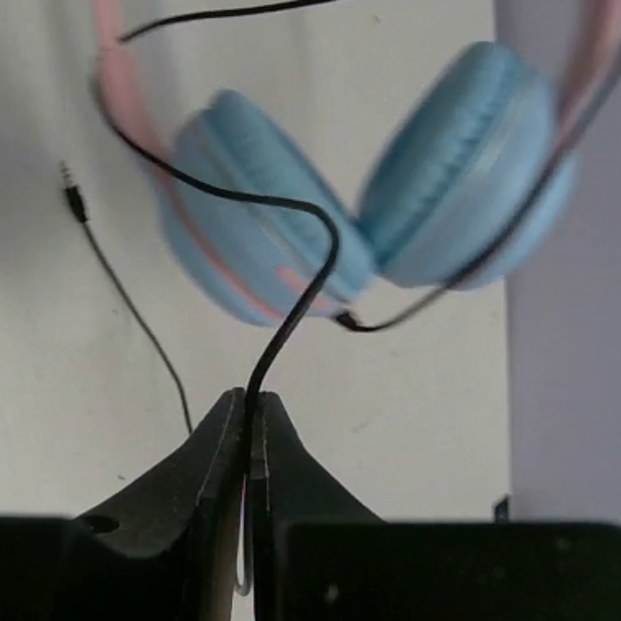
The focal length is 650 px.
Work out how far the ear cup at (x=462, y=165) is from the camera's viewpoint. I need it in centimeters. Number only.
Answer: 20.7
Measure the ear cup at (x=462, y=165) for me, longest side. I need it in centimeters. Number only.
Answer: 8.5
